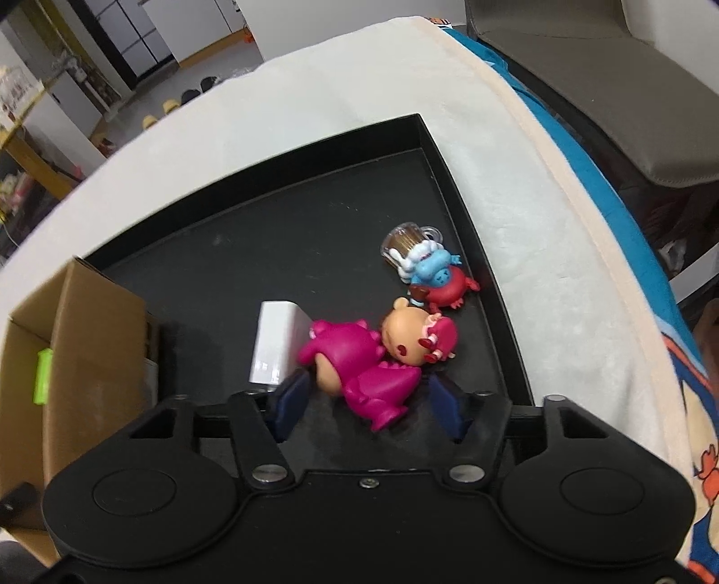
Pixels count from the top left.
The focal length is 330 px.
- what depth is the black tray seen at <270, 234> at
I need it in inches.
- Approx. 9.3 inches
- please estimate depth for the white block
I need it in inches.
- Approx. 6.4 inches
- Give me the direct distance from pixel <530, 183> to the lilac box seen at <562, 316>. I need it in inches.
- Can't see any lilac box
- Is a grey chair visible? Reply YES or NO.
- YES
